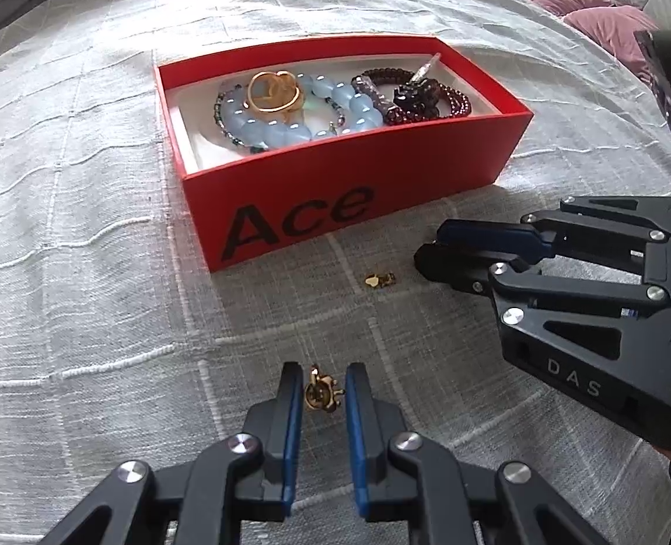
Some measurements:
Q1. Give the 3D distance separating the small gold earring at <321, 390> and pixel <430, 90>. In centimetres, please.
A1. Approximately 15.6 cm

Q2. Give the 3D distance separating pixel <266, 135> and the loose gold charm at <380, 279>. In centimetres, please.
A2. Approximately 7.9 cm

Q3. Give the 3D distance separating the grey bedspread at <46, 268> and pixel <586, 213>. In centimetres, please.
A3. Approximately 26.4 cm

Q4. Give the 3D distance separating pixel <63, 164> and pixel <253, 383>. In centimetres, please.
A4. Approximately 18.5 cm

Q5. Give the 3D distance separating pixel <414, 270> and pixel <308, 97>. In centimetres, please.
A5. Approximately 9.8 cm

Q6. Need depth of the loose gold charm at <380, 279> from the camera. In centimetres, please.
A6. Approximately 15.8 cm

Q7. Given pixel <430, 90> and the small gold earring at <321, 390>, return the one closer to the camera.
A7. The small gold earring at <321, 390>

